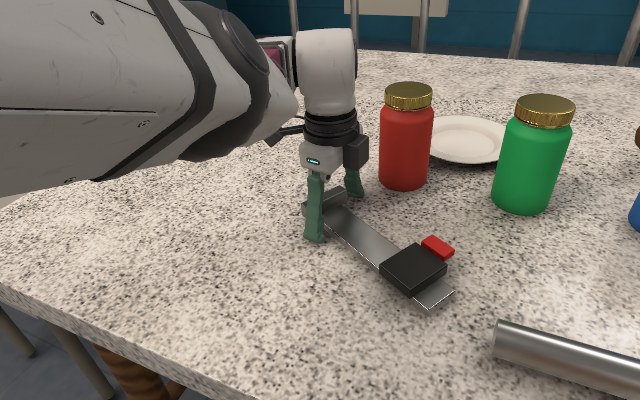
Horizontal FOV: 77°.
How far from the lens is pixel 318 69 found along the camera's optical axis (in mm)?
417

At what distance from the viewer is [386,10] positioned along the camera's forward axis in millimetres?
1857

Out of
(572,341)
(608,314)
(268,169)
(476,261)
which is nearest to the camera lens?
(572,341)

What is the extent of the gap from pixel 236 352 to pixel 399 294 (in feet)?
0.618

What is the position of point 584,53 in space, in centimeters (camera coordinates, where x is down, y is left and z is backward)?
(-121.1, -218.7, -330.7)

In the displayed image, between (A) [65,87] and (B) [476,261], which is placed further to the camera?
(B) [476,261]

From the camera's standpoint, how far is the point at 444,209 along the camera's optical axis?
0.574m

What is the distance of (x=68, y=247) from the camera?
558 mm

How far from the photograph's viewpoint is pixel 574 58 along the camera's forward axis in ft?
10.586

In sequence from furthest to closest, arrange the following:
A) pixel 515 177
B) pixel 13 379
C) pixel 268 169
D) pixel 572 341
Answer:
pixel 13 379 → pixel 268 169 → pixel 515 177 → pixel 572 341

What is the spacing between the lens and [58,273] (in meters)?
0.517

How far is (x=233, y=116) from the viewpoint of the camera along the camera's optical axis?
0.197 metres

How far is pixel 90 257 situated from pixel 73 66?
52.0 cm

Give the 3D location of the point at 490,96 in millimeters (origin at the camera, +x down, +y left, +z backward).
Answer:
(-228, -375, -880)

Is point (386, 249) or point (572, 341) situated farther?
point (386, 249)

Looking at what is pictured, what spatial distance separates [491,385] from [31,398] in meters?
1.369

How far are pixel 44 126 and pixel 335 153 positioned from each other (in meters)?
0.382

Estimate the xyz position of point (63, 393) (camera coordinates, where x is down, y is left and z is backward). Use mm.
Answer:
(577, 765, -1192)

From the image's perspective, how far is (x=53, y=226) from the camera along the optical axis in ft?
1.965

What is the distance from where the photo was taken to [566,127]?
0.484m

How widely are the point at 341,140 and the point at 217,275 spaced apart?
0.740ft

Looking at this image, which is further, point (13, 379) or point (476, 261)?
point (13, 379)

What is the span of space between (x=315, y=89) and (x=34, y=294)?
0.422m
